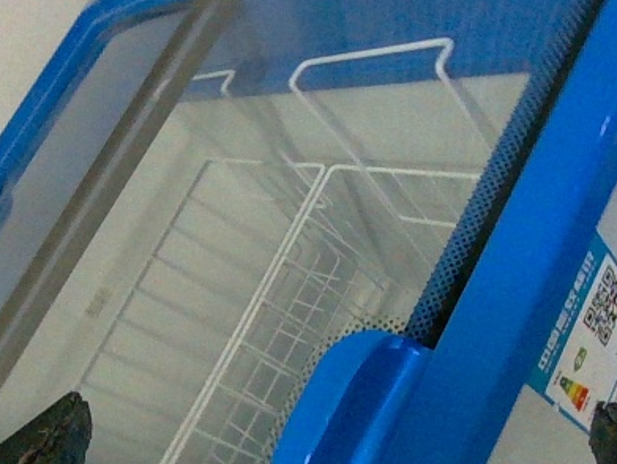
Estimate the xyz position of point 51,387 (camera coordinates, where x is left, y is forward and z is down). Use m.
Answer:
(0.275, 0.649, 0.166)

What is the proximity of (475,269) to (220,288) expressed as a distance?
0.570 meters

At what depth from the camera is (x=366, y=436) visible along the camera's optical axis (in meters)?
0.214

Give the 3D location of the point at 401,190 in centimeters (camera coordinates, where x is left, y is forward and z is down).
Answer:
(-7.4, 51.6, -3.3)

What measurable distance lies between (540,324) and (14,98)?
2.012 ft

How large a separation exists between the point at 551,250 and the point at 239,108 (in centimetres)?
41.2

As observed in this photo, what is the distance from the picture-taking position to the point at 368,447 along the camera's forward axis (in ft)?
0.696

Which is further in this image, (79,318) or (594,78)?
(79,318)

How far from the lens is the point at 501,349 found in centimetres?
20.8

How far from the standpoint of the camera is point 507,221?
0.758 feet

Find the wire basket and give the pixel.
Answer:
[237,373]

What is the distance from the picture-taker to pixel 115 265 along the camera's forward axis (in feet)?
2.256

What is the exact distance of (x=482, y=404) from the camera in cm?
20.2

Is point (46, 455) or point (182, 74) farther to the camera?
point (182, 74)

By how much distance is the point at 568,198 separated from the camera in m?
0.224

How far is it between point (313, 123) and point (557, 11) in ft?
0.843

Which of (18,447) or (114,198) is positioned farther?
(114,198)

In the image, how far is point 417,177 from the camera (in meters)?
0.484
